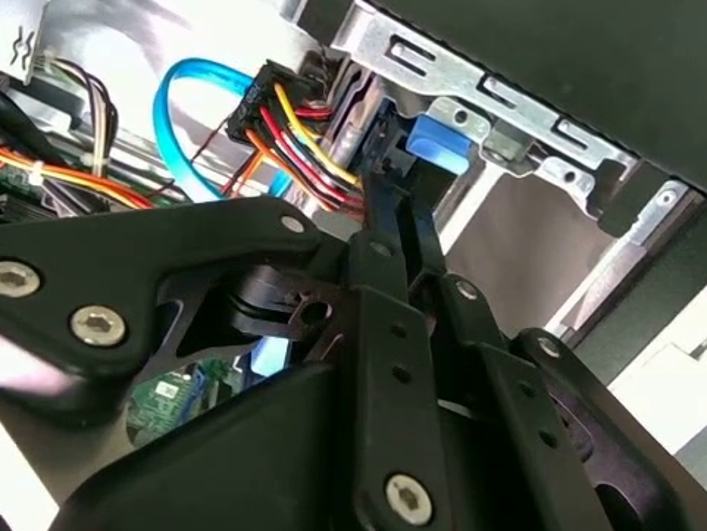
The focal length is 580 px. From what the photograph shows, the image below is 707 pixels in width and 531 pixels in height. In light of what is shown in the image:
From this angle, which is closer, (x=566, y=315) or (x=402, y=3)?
(x=402, y=3)

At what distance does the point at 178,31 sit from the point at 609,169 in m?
0.221

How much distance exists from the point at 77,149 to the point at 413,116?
22.3 centimetres

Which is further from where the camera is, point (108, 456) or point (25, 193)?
point (25, 193)

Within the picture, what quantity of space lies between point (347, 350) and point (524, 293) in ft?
0.502

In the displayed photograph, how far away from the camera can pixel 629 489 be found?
97 mm

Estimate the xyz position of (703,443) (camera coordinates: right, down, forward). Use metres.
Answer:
(0.993, 0.505, 1.662)

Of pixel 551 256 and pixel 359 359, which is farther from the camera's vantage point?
pixel 551 256

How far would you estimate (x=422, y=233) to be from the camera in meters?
0.141

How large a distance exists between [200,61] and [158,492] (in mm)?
150

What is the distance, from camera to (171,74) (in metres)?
0.169

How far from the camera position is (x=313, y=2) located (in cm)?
12.5

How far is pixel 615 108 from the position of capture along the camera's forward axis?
134 mm

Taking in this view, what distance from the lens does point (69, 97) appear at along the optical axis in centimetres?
29.4

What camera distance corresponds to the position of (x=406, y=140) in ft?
0.519

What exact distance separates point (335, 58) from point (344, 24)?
14.7 centimetres

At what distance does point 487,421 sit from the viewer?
0.092 meters

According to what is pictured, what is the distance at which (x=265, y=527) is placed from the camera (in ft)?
0.206

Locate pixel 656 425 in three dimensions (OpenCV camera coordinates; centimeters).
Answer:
(22.6, 11.9, 43.6)

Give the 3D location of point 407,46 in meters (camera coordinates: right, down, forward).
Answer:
(0.012, -0.049, 0.130)

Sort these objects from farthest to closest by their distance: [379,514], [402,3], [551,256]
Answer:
1. [551,256]
2. [402,3]
3. [379,514]

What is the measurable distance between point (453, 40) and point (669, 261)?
0.085 meters

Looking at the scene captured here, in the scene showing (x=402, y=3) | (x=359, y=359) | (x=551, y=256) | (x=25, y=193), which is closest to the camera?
(x=359, y=359)
